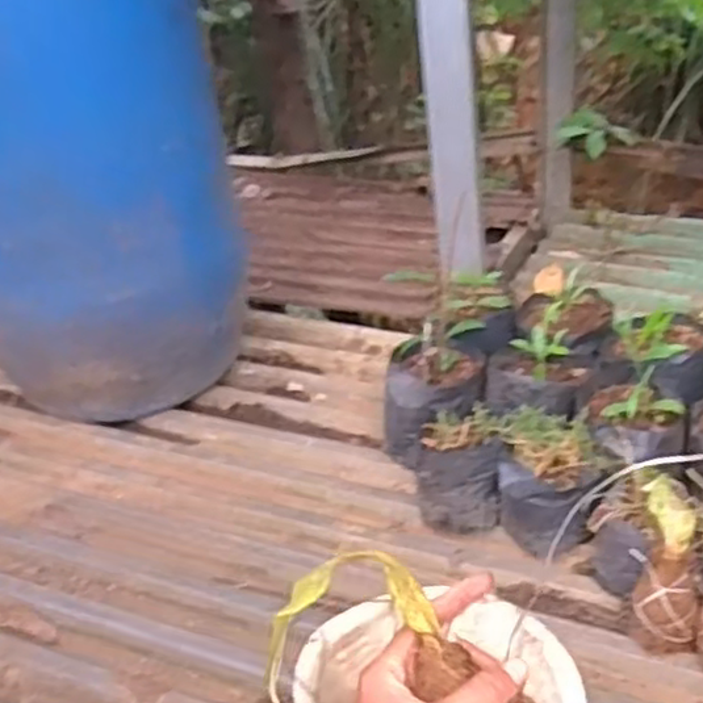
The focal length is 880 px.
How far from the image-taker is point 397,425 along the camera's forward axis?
1.21 m

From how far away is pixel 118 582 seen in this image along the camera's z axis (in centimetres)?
115.4

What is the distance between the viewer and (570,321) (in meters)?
1.30

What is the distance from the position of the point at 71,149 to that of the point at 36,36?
0.13m

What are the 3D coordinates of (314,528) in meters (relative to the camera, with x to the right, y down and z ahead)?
(-0.050, 0.244, 1.203)

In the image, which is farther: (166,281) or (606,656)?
(166,281)

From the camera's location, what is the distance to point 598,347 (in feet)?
4.08

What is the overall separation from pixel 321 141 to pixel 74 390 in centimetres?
126.3

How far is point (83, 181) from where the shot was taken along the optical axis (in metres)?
1.24

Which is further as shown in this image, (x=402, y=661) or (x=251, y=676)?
(x=251, y=676)

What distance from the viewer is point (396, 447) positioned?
4.026 ft

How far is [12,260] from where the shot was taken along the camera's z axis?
1.30m

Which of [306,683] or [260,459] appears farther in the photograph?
[260,459]

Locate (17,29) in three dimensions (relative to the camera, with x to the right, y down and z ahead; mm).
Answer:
(-391, -376, 1176)

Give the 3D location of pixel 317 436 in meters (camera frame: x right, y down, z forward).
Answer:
(-0.051, 0.134, 1.377)

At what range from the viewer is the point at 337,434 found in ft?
4.58

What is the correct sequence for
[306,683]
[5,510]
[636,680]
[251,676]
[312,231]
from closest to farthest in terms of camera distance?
1. [306,683]
2. [636,680]
3. [251,676]
4. [5,510]
5. [312,231]

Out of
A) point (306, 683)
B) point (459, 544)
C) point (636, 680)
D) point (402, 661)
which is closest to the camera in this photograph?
point (402, 661)

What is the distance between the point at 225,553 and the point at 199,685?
0.715ft

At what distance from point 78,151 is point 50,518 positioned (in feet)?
1.61

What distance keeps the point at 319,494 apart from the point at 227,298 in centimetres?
38.2

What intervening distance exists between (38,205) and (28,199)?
0.57 inches

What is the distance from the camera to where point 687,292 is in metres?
1.59
